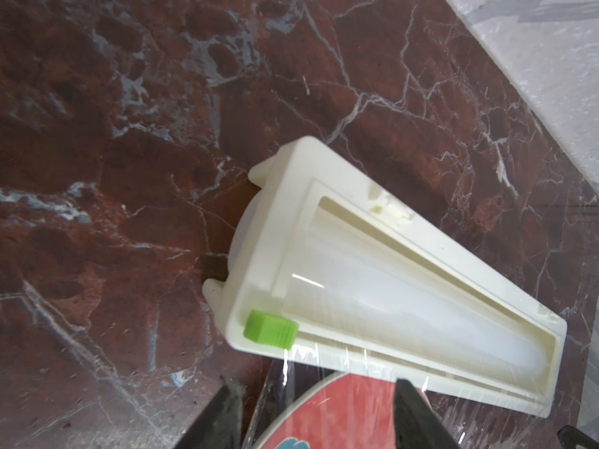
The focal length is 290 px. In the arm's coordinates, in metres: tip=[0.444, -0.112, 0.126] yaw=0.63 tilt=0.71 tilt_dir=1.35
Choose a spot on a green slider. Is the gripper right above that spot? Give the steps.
Green slider: pixel (268, 329)
Where the gripper would land: (274, 356)
Error right in the picture ≈ -0.006 m
Error up in the picture ≈ 0.014 m
Picture right, in the arm's axes = (cos(yaw), sin(yaw)) = (cos(0.63), sin(0.63)) = (0.808, 0.589)
Picture up, in the arm's axes = (-sin(yaw), cos(yaw)) = (-0.589, 0.808)
Move = error right * picture right + error up * picture up = -0.006 * (0.808, 0.589) + 0.014 * (-0.589, 0.808) = (-0.013, 0.008) m
Target = tip + move = (0.444, -0.112) + (-0.013, 0.008) = (0.431, -0.104) m
Length of the move = sqrt((-0.013)^2 + 0.008^2) = 0.015 m
Lined up (within 0.02 m)? 0.015 < 0.02, so yes
